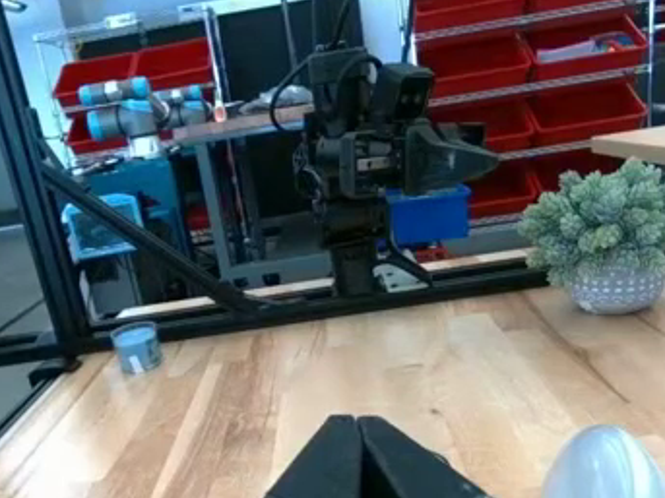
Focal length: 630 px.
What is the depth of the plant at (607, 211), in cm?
59.0
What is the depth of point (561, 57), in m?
2.805
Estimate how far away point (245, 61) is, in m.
3.482
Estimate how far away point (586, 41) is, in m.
2.853
